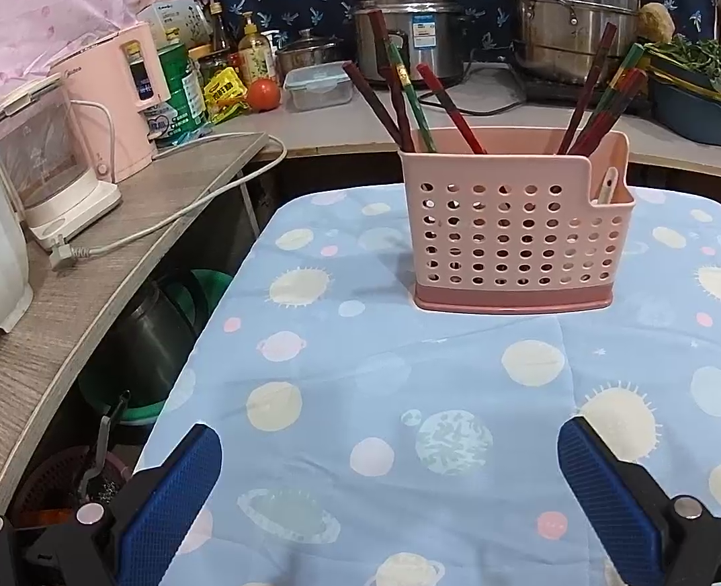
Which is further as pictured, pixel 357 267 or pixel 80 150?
pixel 80 150

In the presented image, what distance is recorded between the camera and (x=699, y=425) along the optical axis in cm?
21.7

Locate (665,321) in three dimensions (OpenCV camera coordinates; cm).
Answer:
(27.2, 2.4, 29.6)

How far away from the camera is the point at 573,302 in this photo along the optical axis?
1.077 feet

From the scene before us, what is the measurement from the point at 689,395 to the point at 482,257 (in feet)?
0.673

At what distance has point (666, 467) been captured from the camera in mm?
204

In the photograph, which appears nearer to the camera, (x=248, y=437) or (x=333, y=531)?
(x=333, y=531)

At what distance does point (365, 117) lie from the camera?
695mm

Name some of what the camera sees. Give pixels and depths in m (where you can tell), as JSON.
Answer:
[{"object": "pink perforated plastic utensil holder", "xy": [515, 228], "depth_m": 0.291}, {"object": "clear electric kettle", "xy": [43, 161]}, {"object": "steel stacked steamer pot", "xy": [576, 13], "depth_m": 0.540}, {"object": "grey wood-grain side shelf", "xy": [70, 296], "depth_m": 0.353}, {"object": "pale utensil handle", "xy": [608, 183], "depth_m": 0.302}, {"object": "light blue planet-print tablecloth", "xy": [452, 403], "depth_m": 0.285}]

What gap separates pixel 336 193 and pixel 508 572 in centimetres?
50.0

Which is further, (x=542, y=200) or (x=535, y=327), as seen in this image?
(x=535, y=327)

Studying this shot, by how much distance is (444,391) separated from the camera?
11.56 inches

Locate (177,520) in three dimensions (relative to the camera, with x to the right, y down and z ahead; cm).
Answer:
(-4.4, 5.3, 8.0)

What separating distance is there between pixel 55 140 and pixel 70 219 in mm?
264

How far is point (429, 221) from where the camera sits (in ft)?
1.028

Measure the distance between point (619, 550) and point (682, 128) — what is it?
2.684 ft

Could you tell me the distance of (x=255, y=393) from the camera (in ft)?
1.045

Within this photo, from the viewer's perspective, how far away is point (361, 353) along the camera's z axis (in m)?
0.336
